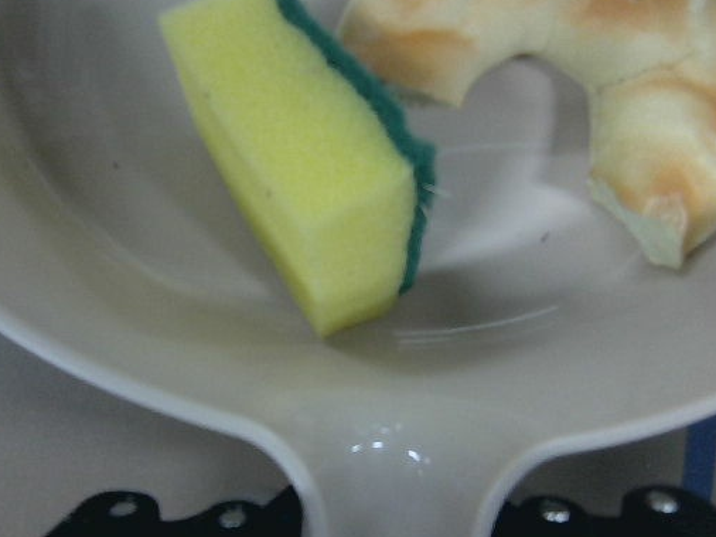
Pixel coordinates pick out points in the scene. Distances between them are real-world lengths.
(1) How long would a straight line from point (82, 210) to point (162, 459) be?
Solution: 2.9 in
(2) How far from point (655, 262) is point (242, 319)?
Solution: 4.3 in
(3) I'd like the distance from the camera to point (242, 319).
Solution: 6.8 in
(4) Between point (306, 197) and point (401, 157), how far is it?
Solution: 0.8 in
(5) What's the distance to point (655, 262) from the camera position?
Solution: 6.9 in
